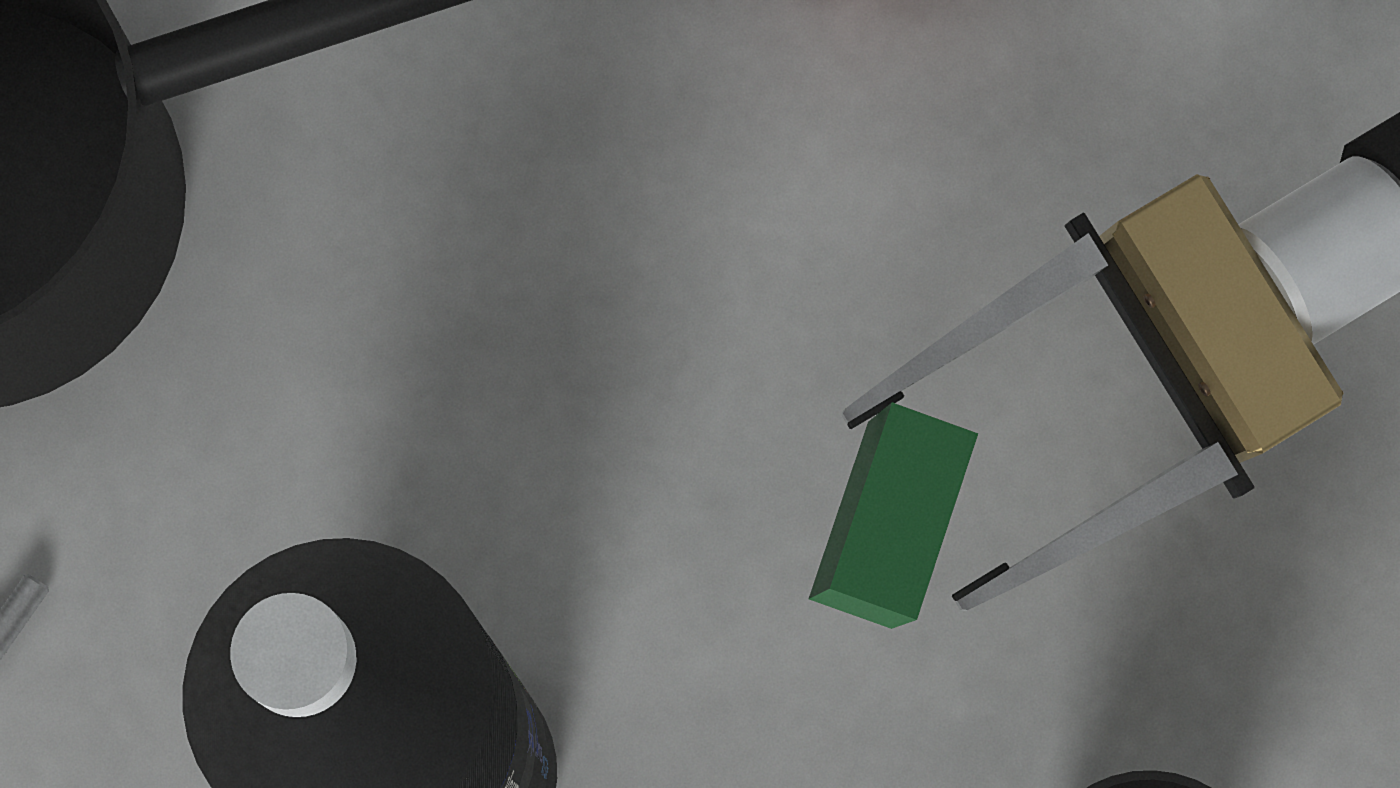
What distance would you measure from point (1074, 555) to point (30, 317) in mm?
369

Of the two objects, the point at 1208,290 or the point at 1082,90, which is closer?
the point at 1208,290

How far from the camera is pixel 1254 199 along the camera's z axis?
1.057 metres

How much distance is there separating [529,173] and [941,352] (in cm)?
22.4

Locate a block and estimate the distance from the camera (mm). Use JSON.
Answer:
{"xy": [893, 516], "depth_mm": 886}

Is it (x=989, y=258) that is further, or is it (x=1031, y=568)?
(x=989, y=258)

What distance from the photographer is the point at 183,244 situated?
1065 mm

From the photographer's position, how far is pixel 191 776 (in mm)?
1018

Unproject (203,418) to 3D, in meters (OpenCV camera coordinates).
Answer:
(-0.187, 0.009, 1.049)

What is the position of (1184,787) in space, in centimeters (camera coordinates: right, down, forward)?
(15.6, 12.7, 90.0)

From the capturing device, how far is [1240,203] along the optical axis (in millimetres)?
1057

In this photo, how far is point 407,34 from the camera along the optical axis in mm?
1083

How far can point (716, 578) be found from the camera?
1029mm

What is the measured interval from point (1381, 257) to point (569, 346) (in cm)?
30.5

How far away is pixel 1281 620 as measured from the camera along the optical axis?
40.12 inches

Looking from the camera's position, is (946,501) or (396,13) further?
(396,13)

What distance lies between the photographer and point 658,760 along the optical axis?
101.4cm
